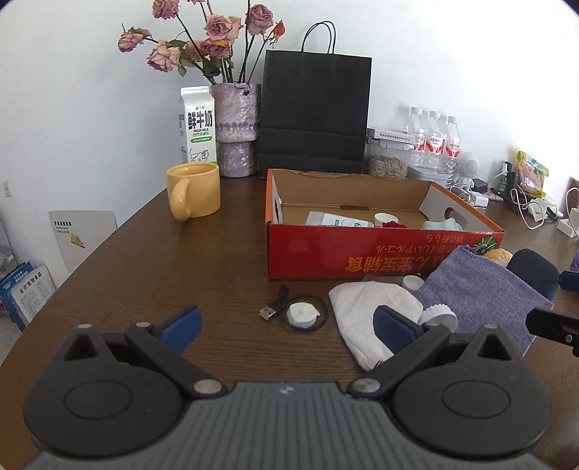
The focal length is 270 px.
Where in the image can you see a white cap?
[385,218]

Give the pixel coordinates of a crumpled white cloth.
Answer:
(369, 313)

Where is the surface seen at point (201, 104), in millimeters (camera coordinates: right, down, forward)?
(-194, -307, 526)

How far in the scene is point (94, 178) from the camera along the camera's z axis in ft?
2.557

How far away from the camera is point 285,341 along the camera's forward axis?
228 millimetres

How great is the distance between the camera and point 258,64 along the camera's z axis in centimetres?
60.0

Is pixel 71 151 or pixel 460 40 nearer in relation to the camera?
pixel 460 40

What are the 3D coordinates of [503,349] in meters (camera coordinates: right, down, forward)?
(0.071, 0.035, 0.062)

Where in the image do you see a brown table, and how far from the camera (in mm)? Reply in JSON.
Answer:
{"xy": [224, 260], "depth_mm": 336}

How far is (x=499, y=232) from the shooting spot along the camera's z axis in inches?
11.59

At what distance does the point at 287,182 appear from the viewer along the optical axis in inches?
18.67

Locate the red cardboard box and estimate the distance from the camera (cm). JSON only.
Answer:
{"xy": [362, 250], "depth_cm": 28.5}

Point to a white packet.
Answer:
(337, 219)

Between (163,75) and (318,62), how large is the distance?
454 millimetres

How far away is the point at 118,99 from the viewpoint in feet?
2.135

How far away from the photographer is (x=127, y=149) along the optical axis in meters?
0.731

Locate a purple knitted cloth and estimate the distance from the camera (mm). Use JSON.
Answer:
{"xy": [481, 289], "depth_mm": 221}

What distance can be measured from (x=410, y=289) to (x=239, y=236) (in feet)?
0.805

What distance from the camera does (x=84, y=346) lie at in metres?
0.069

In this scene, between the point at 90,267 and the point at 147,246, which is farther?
the point at 147,246

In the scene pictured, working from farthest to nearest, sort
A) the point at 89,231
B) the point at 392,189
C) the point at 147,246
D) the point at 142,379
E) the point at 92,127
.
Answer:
the point at 89,231, the point at 92,127, the point at 392,189, the point at 147,246, the point at 142,379

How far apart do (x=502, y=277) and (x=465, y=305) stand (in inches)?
2.03

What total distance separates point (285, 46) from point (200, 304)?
2.211 ft
